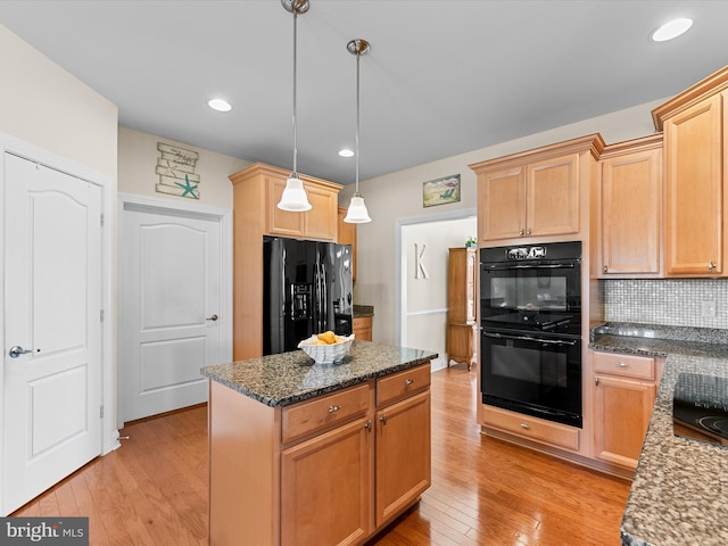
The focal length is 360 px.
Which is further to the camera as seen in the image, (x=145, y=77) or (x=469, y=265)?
(x=469, y=265)

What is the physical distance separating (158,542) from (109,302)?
5.67ft

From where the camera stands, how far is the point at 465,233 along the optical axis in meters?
6.30

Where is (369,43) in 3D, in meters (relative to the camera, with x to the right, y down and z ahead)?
(0.03, -1.31, 2.07)

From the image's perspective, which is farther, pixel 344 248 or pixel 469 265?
pixel 469 265

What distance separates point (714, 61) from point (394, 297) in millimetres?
3340

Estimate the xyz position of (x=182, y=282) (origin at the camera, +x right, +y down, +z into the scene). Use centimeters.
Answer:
(-180, 10, 360)

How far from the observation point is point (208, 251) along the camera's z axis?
376 cm

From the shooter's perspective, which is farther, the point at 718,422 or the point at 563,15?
the point at 563,15

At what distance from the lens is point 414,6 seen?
5.88ft

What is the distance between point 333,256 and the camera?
150 inches

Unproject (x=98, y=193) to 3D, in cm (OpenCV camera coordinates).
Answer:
(-198, -59, 270)

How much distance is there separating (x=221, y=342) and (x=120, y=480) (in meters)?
1.57

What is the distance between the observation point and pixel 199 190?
365cm

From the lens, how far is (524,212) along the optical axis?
9.23 ft

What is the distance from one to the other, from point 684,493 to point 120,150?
3.96 meters

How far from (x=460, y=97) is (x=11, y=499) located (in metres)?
3.77

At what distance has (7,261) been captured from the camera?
2.02 meters

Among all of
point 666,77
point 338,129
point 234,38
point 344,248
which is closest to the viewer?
point 234,38

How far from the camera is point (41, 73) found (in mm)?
2211

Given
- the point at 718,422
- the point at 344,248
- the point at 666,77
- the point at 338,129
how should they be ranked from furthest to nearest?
1. the point at 344,248
2. the point at 338,129
3. the point at 666,77
4. the point at 718,422

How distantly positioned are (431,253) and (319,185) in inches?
93.7

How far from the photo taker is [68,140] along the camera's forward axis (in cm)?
243
